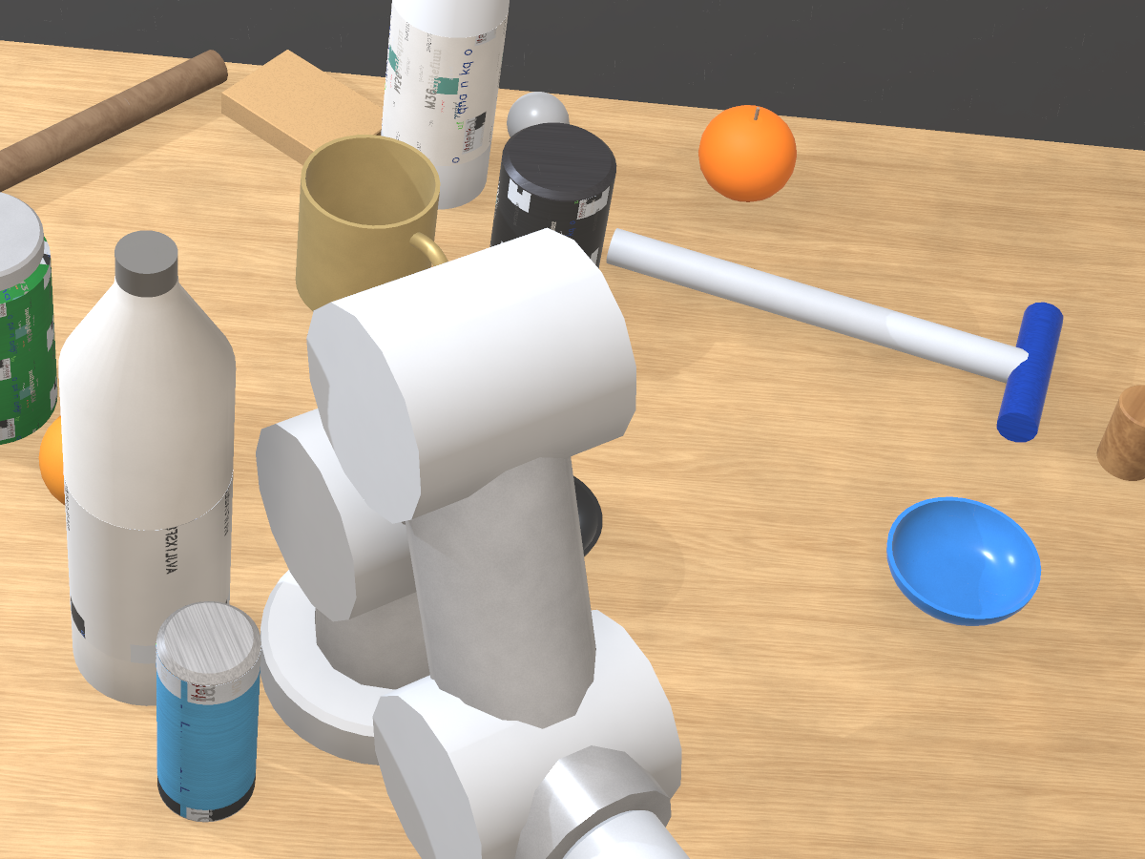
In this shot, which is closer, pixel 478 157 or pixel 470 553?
pixel 470 553

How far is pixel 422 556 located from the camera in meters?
1.163

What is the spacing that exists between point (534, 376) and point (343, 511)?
147mm

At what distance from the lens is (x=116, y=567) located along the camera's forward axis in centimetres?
126.1

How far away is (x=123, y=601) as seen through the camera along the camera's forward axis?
4.204 feet

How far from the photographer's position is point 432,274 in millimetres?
1128

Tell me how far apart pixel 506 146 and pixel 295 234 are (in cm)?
17.1

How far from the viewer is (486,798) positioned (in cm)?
116.2

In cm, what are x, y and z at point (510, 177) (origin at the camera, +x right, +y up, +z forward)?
(-3.9, 16.0, 152.5)

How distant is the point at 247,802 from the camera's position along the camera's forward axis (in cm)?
131.1

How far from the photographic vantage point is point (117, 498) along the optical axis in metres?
1.220

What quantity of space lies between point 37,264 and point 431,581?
0.366 meters

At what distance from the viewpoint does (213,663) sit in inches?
47.68

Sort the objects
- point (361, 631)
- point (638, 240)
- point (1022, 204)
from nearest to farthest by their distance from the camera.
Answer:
point (361, 631)
point (638, 240)
point (1022, 204)

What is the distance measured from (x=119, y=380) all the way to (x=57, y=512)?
287mm

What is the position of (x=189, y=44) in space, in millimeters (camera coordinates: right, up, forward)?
(-315, 317, 1977)

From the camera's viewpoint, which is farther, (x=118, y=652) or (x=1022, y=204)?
(x=1022, y=204)
